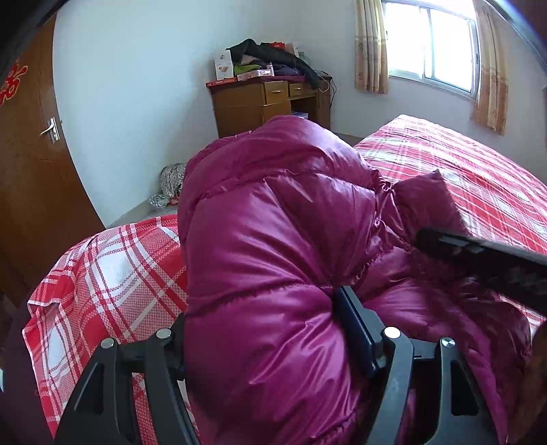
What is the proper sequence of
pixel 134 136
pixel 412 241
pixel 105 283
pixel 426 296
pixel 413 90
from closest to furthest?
pixel 426 296 < pixel 412 241 < pixel 105 283 < pixel 134 136 < pixel 413 90

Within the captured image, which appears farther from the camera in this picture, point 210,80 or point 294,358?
point 210,80

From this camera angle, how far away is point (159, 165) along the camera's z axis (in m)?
1.373

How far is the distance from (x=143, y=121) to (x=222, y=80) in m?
0.656

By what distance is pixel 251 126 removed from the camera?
1404 millimetres

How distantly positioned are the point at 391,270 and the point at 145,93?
1.670 metres

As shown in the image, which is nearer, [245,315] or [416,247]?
[245,315]

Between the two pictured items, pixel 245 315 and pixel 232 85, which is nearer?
pixel 245 315

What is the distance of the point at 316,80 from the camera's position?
1435mm

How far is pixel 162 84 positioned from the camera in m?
1.063

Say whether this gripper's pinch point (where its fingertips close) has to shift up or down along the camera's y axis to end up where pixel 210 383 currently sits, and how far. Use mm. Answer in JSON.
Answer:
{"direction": "down", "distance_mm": 19}

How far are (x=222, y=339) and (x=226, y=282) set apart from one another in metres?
0.022

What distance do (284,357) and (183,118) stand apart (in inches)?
69.27

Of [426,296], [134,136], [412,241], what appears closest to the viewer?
[426,296]

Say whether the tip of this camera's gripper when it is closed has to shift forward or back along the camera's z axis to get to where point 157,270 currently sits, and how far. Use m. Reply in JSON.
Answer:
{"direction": "forward", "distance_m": 0.051}

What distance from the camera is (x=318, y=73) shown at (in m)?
1.604

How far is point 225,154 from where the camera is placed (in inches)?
4.65

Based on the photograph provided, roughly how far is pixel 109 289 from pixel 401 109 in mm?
2333

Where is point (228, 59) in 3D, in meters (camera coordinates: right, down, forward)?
(-0.357, -1.345, 1.149)

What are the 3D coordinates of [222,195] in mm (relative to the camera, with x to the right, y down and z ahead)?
(-27, -20, 103)

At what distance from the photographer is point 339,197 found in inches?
4.52

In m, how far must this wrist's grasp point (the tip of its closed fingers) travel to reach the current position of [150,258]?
0.146

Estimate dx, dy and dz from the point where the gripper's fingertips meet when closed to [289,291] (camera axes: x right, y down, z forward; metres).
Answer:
(0.006, -0.013, -0.049)

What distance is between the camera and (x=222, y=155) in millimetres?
119

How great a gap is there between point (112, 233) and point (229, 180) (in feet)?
0.738

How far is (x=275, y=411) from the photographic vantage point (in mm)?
52

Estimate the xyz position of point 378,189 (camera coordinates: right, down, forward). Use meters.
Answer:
(0.084, -0.038, 0.155)
